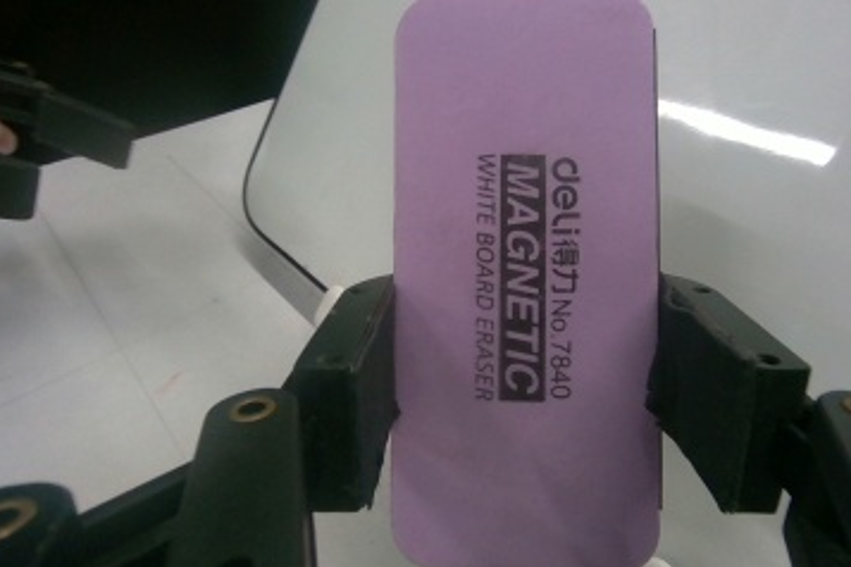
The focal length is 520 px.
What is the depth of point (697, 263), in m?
0.157
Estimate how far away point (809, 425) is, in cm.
6.4
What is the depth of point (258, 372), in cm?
24.8
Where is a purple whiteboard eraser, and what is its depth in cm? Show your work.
Pixel: (525, 475)
Edge pixels: (396, 285), (656, 285)
Apparent size = 656 - 396 = 260 px
Physical size ~ 4.4 cm
Depth = focal length * physical size / apparent size = 520 * 4.4 / 260 = 8.8 cm
